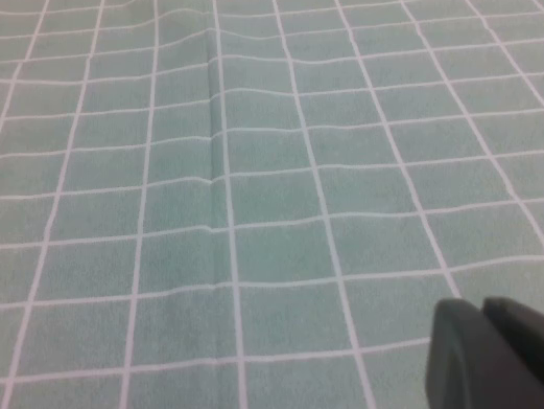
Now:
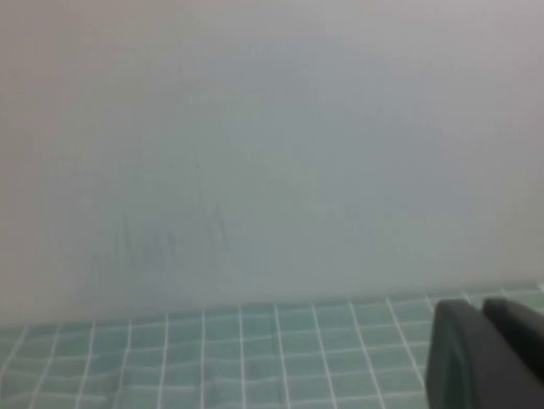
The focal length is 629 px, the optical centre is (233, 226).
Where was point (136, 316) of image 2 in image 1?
out of view
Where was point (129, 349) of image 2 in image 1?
out of view
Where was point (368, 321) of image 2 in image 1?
out of view
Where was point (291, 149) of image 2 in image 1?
out of view
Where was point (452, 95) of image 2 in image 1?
out of view
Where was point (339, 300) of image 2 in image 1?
out of view
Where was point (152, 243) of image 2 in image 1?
out of view
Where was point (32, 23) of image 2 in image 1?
out of view
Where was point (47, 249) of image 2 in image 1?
out of view
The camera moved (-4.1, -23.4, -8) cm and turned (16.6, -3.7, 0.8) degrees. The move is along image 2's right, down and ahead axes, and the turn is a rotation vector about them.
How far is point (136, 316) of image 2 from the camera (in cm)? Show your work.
Same point in image 1: out of view, so can't triangulate
Estimated depth ≈ 82.3 cm
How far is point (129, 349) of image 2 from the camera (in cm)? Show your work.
Same point in image 1: out of view, so can't triangulate
Estimated depth ≈ 76.7 cm
